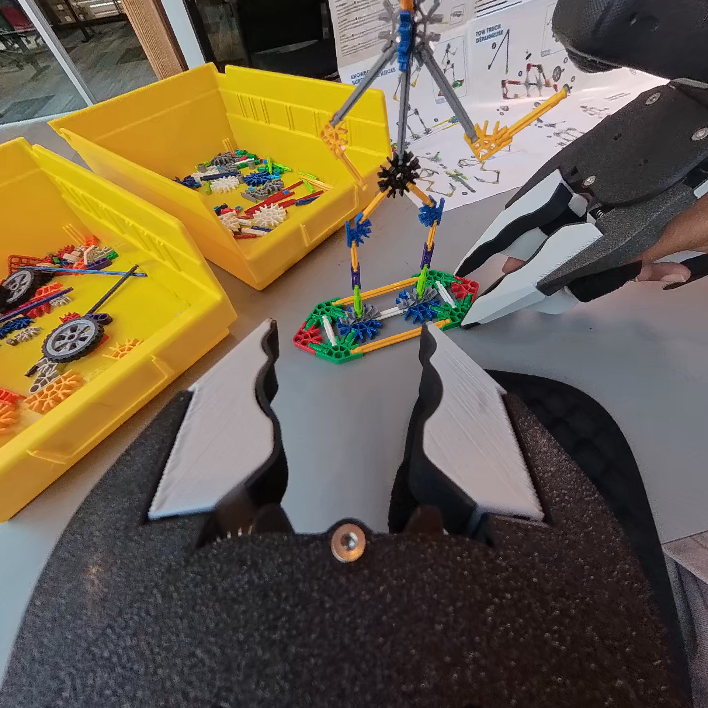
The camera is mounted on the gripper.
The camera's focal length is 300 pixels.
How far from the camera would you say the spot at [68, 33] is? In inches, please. 175.7
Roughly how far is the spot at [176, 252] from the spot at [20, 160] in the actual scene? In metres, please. 0.249
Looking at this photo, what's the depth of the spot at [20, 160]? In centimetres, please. 29.4
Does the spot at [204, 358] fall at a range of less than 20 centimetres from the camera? No.
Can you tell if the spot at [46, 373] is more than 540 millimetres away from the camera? No.
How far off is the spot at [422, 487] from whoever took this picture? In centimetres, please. 7.6
